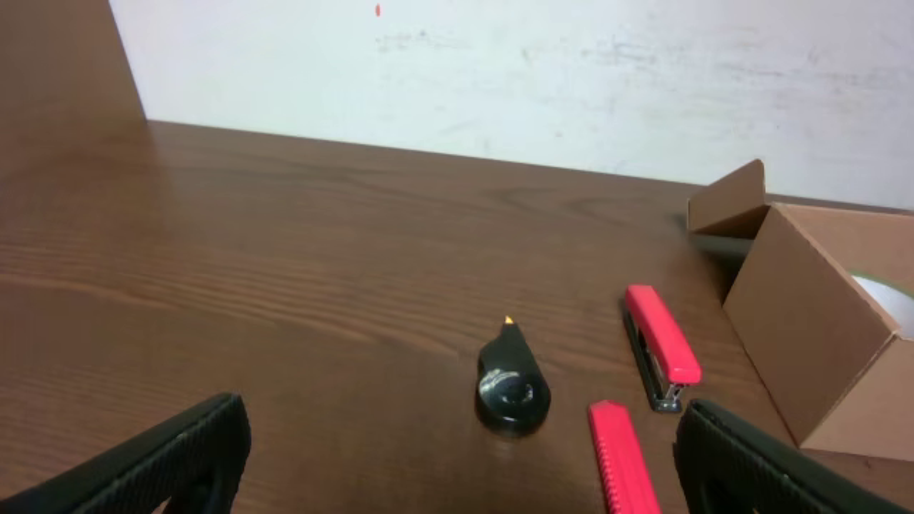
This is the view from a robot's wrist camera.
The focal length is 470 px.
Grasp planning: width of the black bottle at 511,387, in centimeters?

4.3 cm

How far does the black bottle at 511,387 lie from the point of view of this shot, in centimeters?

27.9 cm

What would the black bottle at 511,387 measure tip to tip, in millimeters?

63 mm

